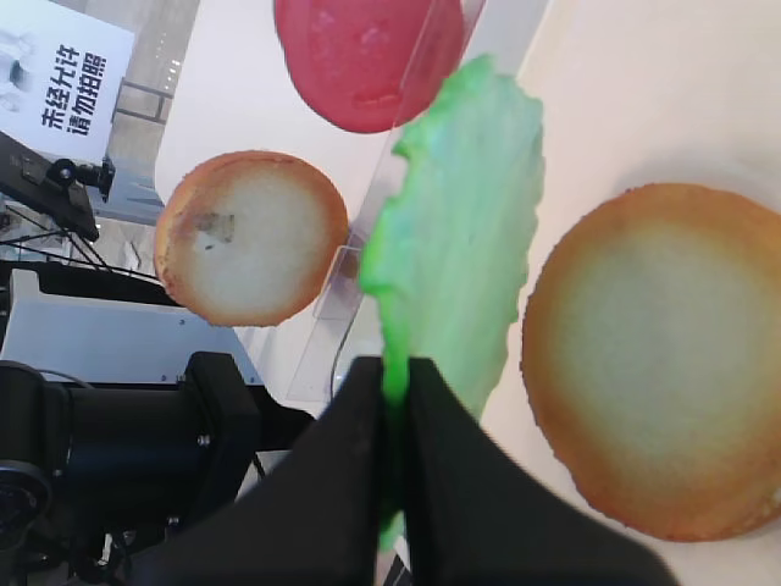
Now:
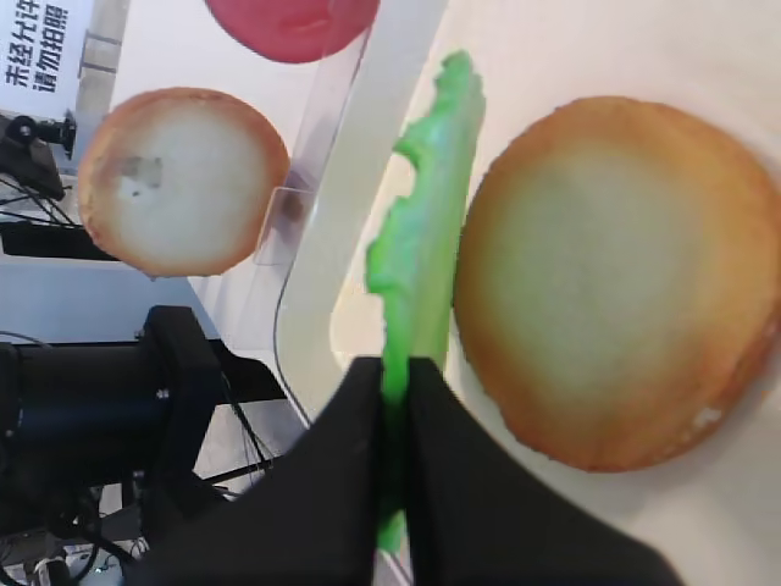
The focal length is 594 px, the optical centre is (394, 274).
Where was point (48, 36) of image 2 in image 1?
[85, 82]
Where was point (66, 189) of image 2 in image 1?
[99, 230]
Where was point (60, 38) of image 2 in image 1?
[96, 84]
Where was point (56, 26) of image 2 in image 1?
[94, 73]
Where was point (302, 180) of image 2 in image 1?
[359, 238]
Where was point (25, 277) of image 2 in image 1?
[58, 316]
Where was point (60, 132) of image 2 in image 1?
[98, 176]
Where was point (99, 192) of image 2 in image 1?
[176, 244]
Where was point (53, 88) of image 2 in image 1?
[86, 131]
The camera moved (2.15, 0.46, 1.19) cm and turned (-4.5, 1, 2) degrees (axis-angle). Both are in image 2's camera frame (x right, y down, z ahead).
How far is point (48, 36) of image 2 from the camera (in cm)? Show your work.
Match in image 1: (85, 82)
Lens distortion: small
With the camera's turn undone = (85, 82) rotated by (4.5, -1, -2) degrees = (55, 39)
Parallax in x = 55 − 48 = 7 px, too small to triangulate
Depth by eye ≈ 237.7 cm
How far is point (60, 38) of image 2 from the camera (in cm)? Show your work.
Match in image 1: (96, 84)
Lens distortion: small
With the camera's turn undone = (96, 84) rotated by (4.5, -1, -2) degrees = (67, 40)
Parallax in x = 67 − 60 = 7 px, too small to triangulate
Depth by eye ≈ 239.8 cm
